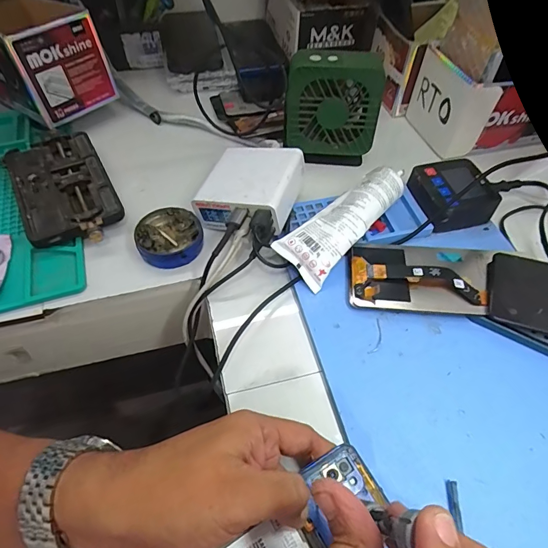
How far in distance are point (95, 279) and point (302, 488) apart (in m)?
0.250

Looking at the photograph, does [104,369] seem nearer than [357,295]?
No

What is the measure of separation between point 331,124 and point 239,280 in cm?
20.1

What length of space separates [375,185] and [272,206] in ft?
0.335

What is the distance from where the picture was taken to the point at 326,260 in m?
0.345

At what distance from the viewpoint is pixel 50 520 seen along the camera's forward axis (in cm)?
21.0

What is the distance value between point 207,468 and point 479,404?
0.694 ft

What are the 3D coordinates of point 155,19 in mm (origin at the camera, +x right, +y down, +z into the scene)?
(-162, -347, 539)

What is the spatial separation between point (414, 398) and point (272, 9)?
0.593 meters

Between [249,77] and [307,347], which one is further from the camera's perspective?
[249,77]

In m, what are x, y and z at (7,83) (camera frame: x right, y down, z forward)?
(-0.289, -0.207, 0.429)

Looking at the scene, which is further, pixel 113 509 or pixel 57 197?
pixel 57 197

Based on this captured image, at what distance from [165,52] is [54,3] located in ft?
0.468

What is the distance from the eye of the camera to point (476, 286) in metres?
0.342

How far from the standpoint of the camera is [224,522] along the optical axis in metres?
0.195

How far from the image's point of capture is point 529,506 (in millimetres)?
261

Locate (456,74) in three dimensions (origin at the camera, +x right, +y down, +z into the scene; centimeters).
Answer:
(20.0, -21.9, 43.4)

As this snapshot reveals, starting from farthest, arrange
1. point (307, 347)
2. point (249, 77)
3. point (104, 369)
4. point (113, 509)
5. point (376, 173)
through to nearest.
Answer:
1. point (249, 77)
2. point (104, 369)
3. point (376, 173)
4. point (307, 347)
5. point (113, 509)

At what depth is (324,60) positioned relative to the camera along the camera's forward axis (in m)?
0.391

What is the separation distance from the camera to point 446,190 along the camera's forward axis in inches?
15.50

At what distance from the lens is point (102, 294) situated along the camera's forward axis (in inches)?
13.60

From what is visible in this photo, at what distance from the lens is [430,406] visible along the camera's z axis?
298 mm

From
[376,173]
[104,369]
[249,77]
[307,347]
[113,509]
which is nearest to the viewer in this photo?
[113,509]
